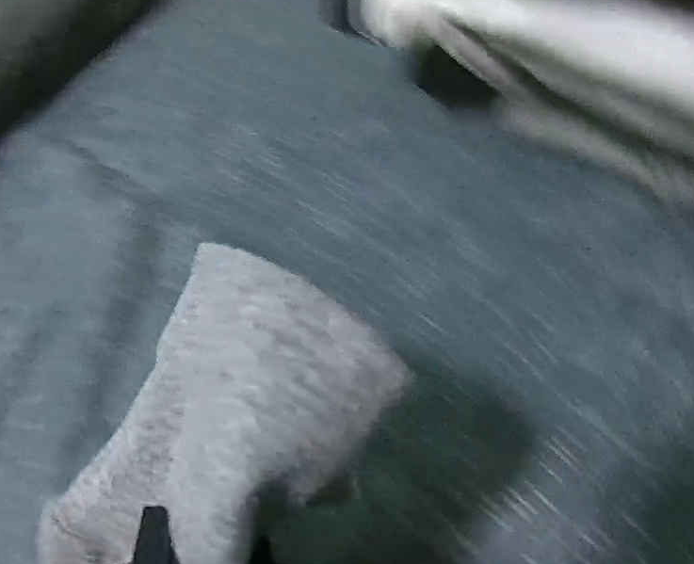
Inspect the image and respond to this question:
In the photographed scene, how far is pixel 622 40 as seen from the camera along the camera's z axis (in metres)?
0.162

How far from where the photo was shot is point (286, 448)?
0.338 feet

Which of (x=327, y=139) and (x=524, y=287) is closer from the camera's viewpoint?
(x=524, y=287)

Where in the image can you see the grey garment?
(249,391)

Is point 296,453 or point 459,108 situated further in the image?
point 459,108

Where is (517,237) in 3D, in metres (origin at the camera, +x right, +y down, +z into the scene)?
(0.069, -0.019, 0.227)

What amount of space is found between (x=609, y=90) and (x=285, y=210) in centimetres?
17.9

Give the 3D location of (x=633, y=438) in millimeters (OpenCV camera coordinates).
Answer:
(89, 42, 156)

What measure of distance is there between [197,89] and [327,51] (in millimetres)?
126

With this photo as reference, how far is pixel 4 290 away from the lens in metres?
0.392

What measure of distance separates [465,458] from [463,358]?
0.038m

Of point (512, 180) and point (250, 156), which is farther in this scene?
point (250, 156)

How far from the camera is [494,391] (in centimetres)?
18.8

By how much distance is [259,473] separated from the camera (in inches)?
3.91

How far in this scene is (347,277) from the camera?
25.5 centimetres

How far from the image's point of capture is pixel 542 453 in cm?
16.6

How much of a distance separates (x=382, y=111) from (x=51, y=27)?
53.3cm

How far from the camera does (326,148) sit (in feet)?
1.083
